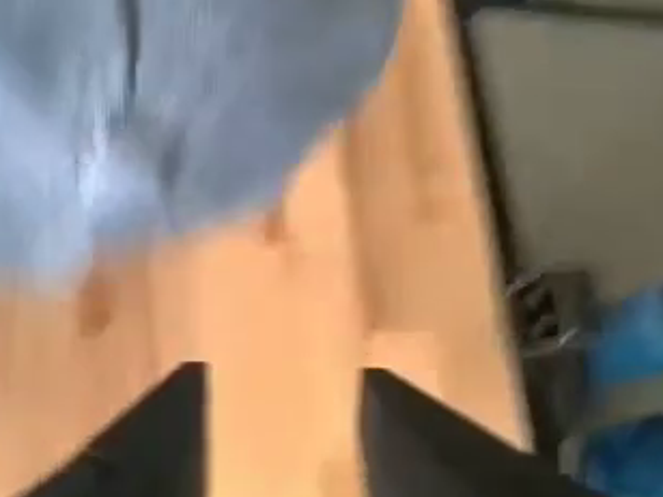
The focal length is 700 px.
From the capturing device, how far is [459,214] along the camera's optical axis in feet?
1.552

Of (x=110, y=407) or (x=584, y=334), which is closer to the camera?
(x=110, y=407)

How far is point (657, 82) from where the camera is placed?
6.124ft

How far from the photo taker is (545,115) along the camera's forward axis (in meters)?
1.707

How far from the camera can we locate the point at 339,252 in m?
0.434

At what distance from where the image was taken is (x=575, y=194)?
1.655 m

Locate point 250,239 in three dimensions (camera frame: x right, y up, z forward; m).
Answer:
(-0.049, 0.005, 0.417)

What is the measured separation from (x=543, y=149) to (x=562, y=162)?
0.175 ft

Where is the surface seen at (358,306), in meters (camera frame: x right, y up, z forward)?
(0.015, -0.035, 0.426)

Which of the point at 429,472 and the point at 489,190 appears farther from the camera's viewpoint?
the point at 489,190

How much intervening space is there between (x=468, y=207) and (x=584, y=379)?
0.946 metres

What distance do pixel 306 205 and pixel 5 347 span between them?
19.6cm

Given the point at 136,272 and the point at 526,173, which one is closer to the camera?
the point at 136,272

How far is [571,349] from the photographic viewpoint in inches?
50.55

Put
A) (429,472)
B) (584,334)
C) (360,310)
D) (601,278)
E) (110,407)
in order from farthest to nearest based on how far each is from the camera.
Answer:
(601,278)
(584,334)
(360,310)
(110,407)
(429,472)

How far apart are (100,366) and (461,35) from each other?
1.142ft

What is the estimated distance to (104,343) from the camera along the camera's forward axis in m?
0.366

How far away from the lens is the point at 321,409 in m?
0.397

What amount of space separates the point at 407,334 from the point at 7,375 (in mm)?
232

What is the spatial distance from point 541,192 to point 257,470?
136.9 centimetres

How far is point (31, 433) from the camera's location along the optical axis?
0.338 meters

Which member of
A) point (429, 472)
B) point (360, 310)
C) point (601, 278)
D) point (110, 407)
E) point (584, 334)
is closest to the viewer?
point (429, 472)

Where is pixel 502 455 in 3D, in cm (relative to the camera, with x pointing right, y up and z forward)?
(1.8, -2.3, 7.8)
